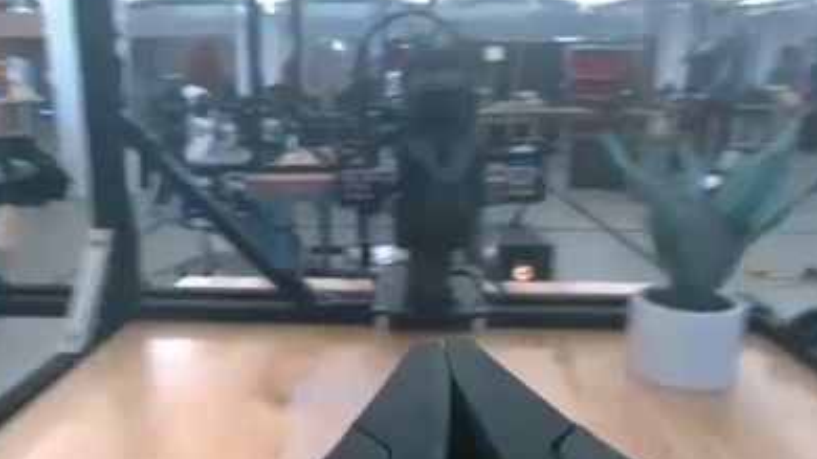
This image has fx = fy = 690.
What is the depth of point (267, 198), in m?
2.211
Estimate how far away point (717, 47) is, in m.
3.802
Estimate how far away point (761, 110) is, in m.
3.837
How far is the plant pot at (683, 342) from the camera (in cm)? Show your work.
True size ≈ 7.1 cm
Opposite edges: (678, 387), (688, 310)
Size in pixels = √((688 − 678)² + (387 − 310)²) = 78 px
Distance from the camera = focal length × true size ÷ size in pixels = 690 × 7.1 ÷ 78 = 62.8 cm
